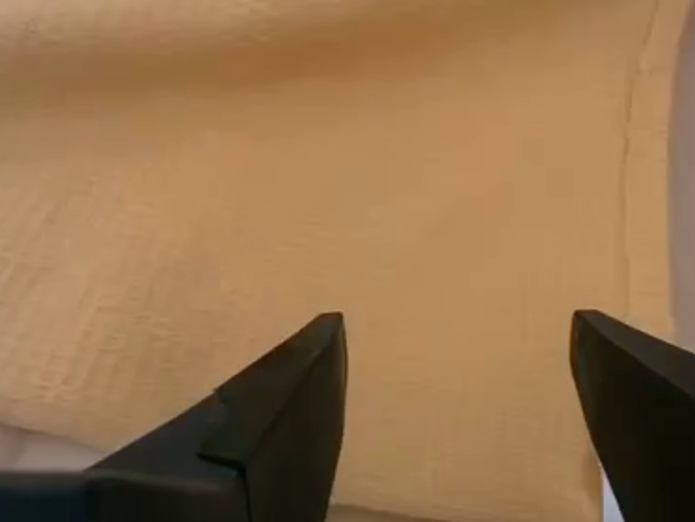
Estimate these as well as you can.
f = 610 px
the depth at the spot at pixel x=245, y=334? About 14.8 cm.
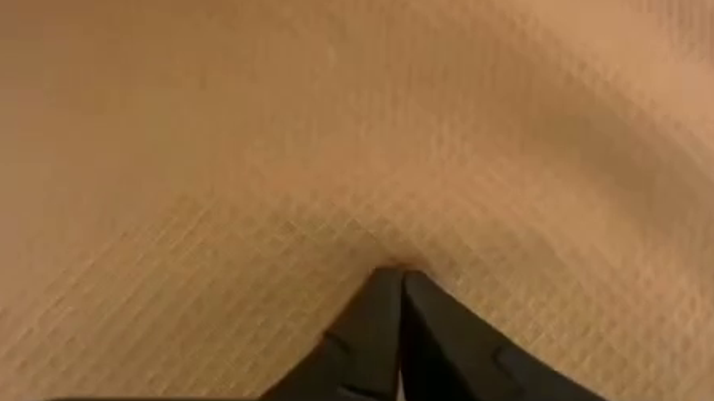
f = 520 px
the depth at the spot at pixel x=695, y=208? About 11.6 cm.
